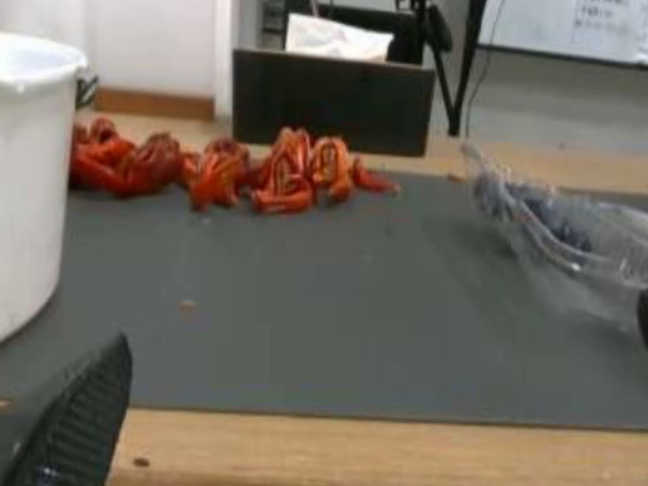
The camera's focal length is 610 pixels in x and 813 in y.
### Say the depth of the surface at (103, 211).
Looks like 43.4 cm.

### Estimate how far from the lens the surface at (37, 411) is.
8.8 cm from the camera.

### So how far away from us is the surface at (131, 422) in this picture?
22.9 cm from the camera.

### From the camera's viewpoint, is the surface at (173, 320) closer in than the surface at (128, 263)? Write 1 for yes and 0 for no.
1

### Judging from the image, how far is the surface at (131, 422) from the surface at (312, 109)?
Best guess: 49.6 cm.

